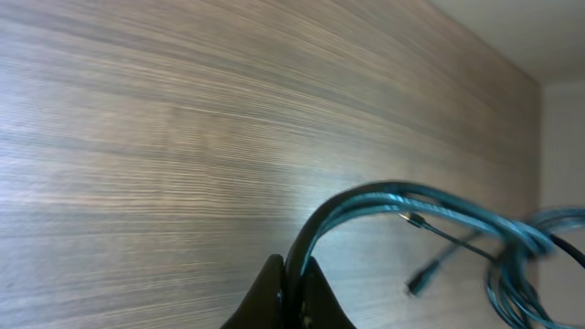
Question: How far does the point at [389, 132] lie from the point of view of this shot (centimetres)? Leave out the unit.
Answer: 45.4

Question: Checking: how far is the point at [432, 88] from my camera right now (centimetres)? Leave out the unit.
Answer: 52.0

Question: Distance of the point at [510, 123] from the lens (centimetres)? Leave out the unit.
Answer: 69.5

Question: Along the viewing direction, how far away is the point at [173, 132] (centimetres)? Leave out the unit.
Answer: 28.1

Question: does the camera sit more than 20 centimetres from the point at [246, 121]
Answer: Yes

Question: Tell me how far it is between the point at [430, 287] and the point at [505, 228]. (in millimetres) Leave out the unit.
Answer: 411

